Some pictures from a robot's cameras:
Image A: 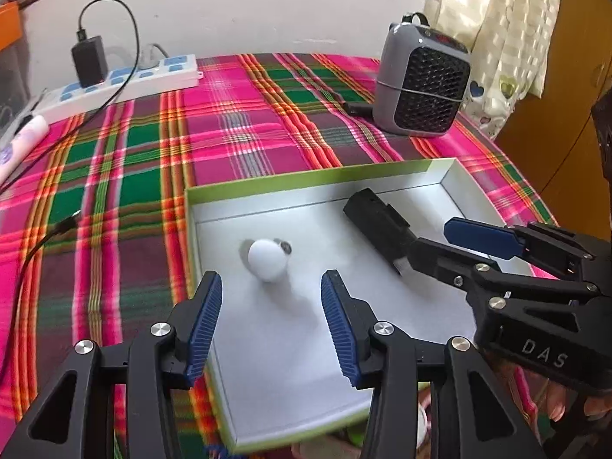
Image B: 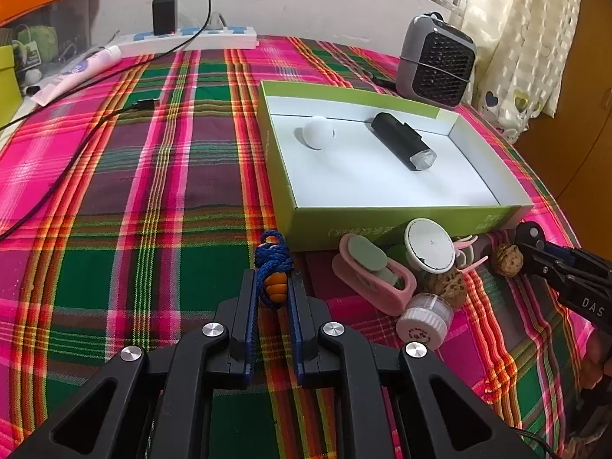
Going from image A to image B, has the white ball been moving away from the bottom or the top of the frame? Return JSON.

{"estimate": "the bottom"}

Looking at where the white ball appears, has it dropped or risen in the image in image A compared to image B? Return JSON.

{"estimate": "dropped"}

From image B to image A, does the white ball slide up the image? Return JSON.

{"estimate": "no"}

